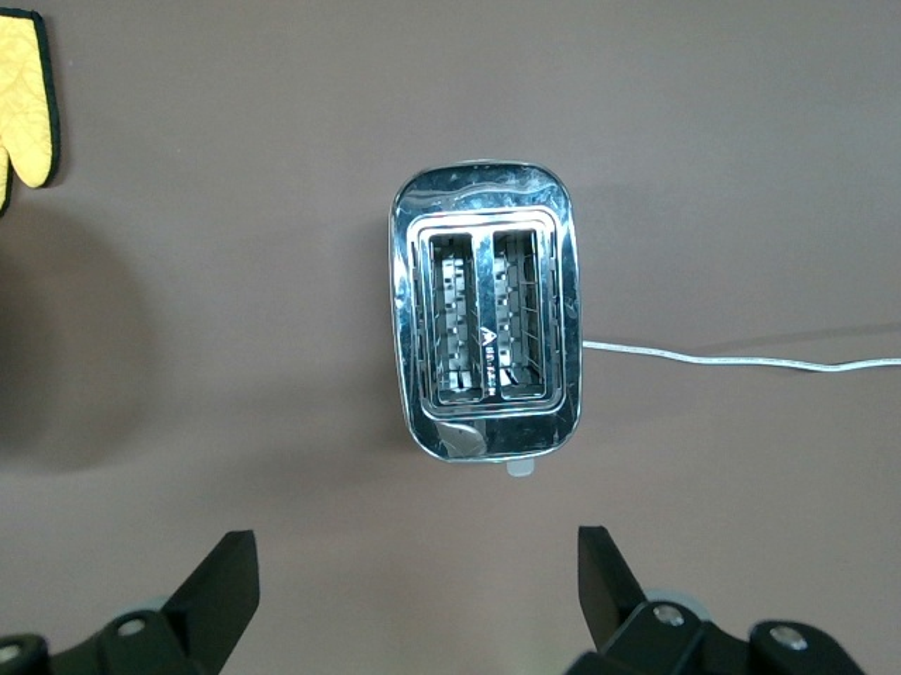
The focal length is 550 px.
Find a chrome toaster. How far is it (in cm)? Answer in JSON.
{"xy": [483, 238], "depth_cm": 44.0}
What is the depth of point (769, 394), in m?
0.636
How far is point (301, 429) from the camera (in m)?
0.633
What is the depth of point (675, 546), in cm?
65.2
